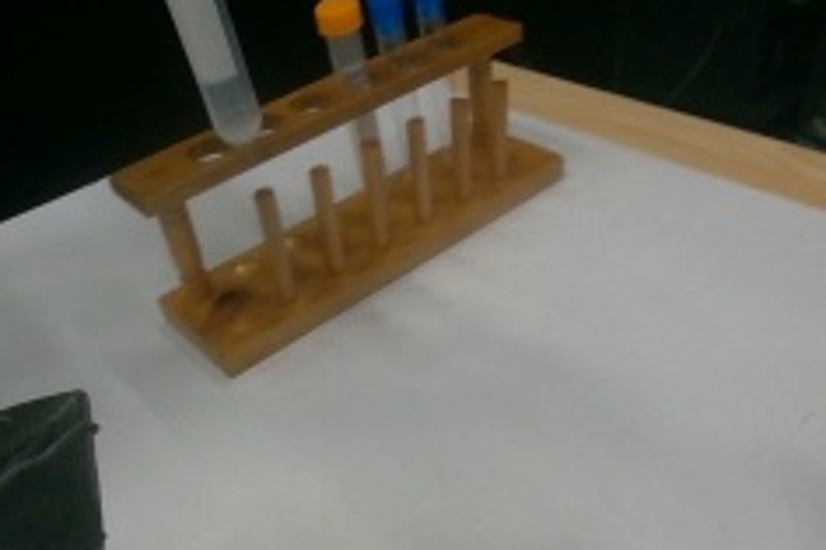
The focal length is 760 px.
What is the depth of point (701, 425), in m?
0.306
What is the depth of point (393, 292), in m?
0.395
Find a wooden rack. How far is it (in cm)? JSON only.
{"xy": [253, 299], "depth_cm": 38.0}
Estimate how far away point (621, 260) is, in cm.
39.3
